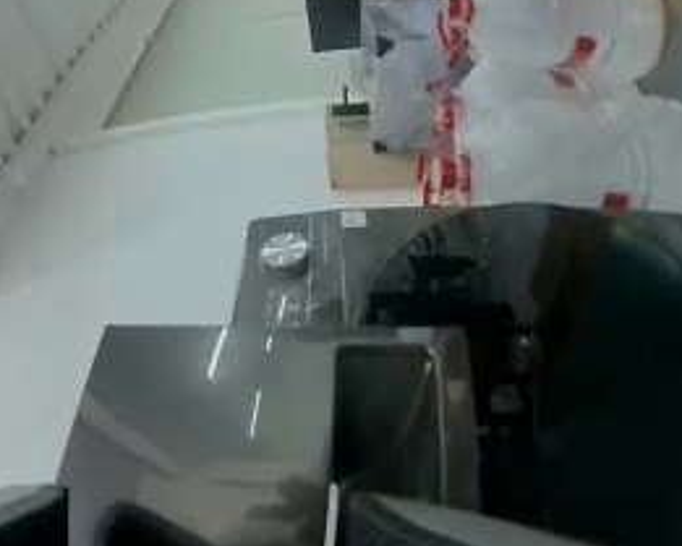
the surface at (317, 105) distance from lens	6.5 feet
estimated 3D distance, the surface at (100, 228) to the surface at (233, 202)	2.1 feet
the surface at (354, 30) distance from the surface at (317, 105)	1.9 feet
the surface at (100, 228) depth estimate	5.1 feet
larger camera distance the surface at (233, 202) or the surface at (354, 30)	The surface at (354, 30)
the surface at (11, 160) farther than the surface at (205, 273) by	1.1 feet
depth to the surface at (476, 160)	2.4 feet
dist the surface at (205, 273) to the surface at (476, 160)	3.4 feet
